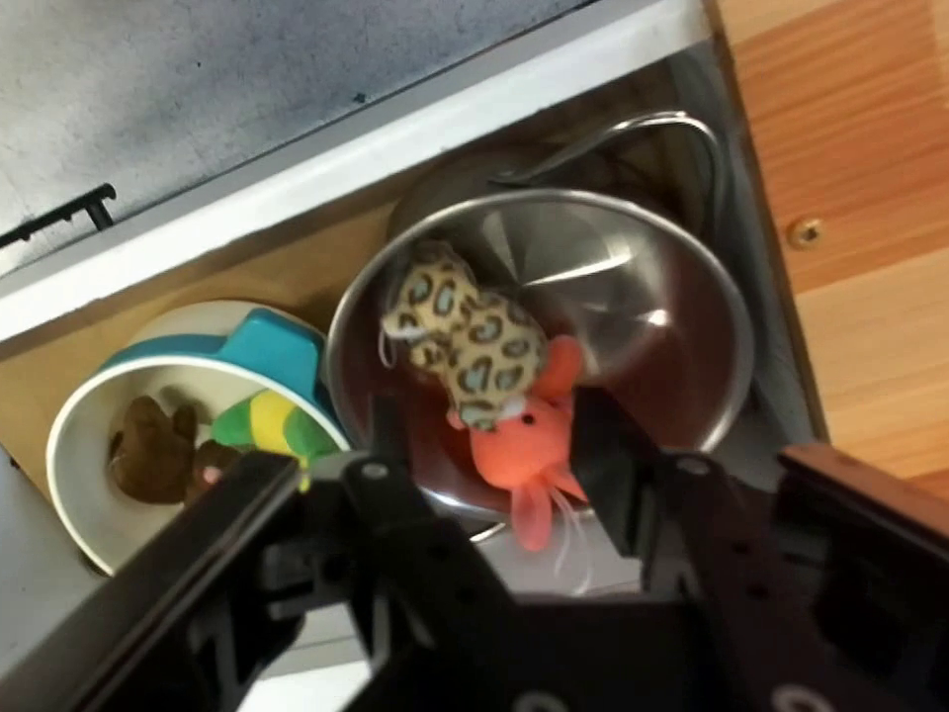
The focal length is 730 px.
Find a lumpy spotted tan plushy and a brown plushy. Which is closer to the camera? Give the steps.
Lumpy spotted tan plushy: at (475, 339), depth ≈ 25.0 cm
Brown plushy: at (150, 446), depth ≈ 29.9 cm
Compare the depths: 25.0 < 29.9
Answer: lumpy spotted tan plushy
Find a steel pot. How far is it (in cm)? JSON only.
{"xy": [616, 278], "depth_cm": 26.5}
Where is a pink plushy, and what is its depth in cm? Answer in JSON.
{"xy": [520, 451], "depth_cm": 25.7}
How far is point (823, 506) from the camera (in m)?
0.110
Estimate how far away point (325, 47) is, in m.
0.708
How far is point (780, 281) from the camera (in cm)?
18.0
